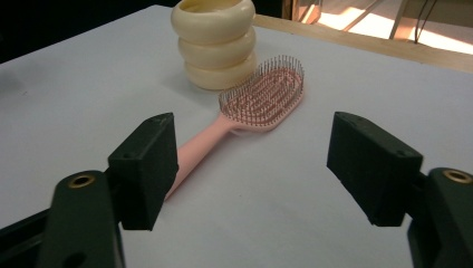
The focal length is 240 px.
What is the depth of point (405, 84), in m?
0.30
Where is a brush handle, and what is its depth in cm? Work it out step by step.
Location: (194, 150)
Edge pixels: (183, 145), (200, 161)
Size in the image = √((200 - 183)² + (161 - 145)²) = 23 px
True size ≈ 2.2 cm
Distance = focal length · true size / size in the image = 240 · 2.2 / 23 = 23.0 cm
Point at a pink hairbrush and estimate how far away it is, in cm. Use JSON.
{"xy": [258, 103], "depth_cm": 28.5}
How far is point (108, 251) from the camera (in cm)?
4.8
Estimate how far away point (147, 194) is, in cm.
7.4
